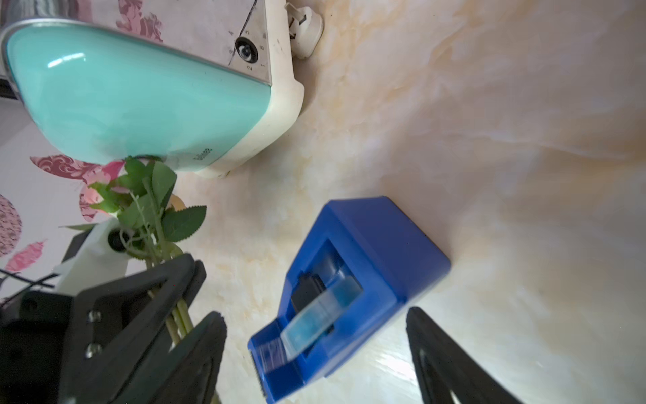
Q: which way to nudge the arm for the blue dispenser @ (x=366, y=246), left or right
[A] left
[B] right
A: [B] right
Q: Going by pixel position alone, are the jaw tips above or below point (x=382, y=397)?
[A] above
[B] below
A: [A] above
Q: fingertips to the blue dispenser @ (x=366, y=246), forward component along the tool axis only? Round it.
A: 3 cm
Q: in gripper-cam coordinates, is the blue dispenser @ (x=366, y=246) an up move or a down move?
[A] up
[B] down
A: [A] up
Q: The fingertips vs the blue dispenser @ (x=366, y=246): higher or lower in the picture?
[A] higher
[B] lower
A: [B] lower
